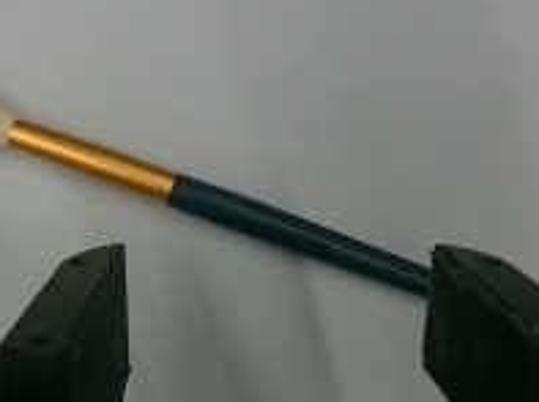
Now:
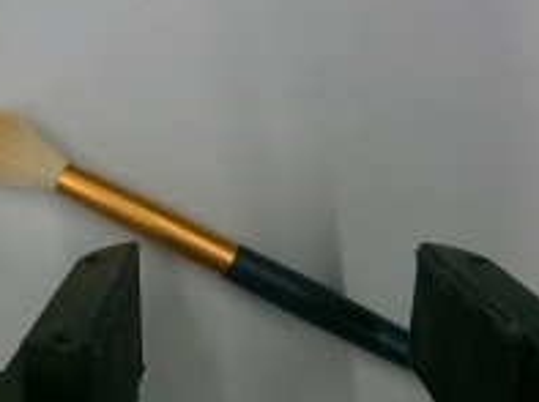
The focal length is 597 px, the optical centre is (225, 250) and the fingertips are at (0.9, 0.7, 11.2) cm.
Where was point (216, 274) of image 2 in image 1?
[160, 202]
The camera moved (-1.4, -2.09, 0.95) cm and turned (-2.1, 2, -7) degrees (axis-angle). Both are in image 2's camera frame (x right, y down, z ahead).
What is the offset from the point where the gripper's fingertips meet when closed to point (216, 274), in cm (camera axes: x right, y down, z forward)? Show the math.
In image 1: (160, 202)
Lens distortion: small
Without the rotation = (160, 202) rotated by (2.1, -2, 7) degrees = (146, 171)
Shift in y = 171 − 274 = -103 px
Pixels from centre = 171 − 250 = -79 px
Depth = (focal length × move down − pixels from centre × move ahead) / shift = (597 × (-2.09) − (-79) × 0.95) / (-103) = (-1247.73 − (-75.05)) / (-103) = -1172.68 / (-103) = 11.4 cm
Right of the camera = (x − centre x) × depth / focal length = (216 − 225) × 11.4 / 597 = -0.2 cm
Down from the camera = (y − centre y) × depth / focal length = (274 − 250) × 11.4 / 597 = 0.5 cm
Offset = (right, down, depth) − fingertips = (-0.2, 0.5, 11.4) − (0.9, 0.7, 11.2) = (-1.1, -0.2, 0.2) cm
Between the fingers? yes
